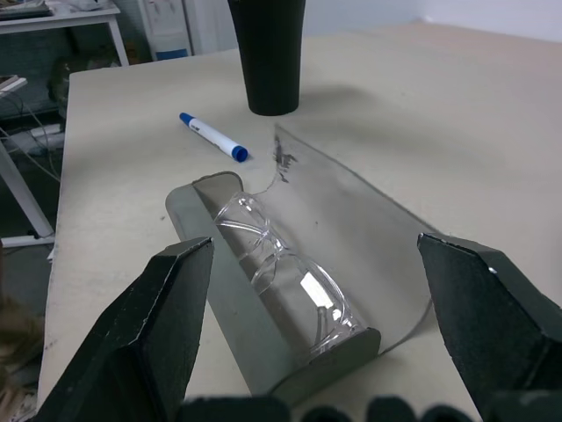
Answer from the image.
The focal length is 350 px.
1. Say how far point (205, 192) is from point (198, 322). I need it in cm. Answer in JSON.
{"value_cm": 15.5}
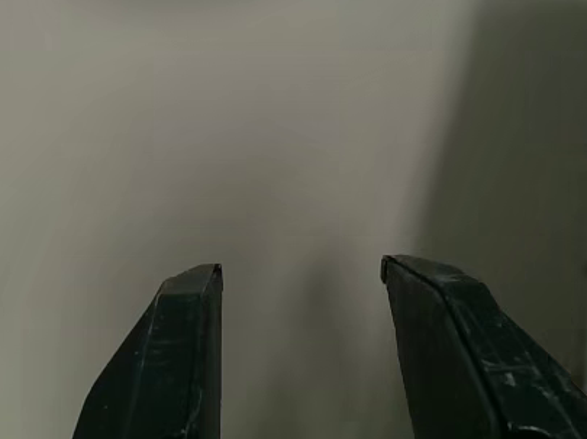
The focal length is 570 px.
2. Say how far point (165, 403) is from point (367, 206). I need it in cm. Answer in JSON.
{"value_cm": 9.6}
